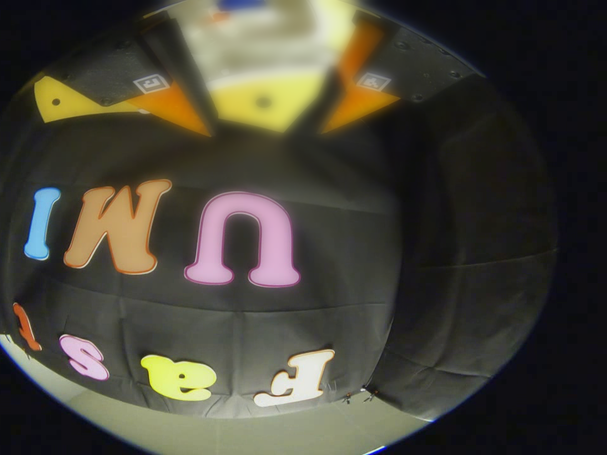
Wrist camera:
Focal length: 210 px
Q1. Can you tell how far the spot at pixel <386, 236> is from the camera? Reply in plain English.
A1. The camera is 73 centimeters from the spot at pixel <386, 236>.

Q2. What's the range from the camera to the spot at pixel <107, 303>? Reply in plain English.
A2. It's 29 centimeters away.

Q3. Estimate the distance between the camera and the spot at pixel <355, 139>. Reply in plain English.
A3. 82 centimeters or so.

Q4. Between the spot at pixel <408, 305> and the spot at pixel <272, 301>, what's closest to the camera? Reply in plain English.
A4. The spot at pixel <272, 301>, it seems.

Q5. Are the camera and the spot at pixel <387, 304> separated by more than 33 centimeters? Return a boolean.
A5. true

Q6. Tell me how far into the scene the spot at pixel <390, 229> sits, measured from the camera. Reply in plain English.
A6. Looks like 74 centimeters.

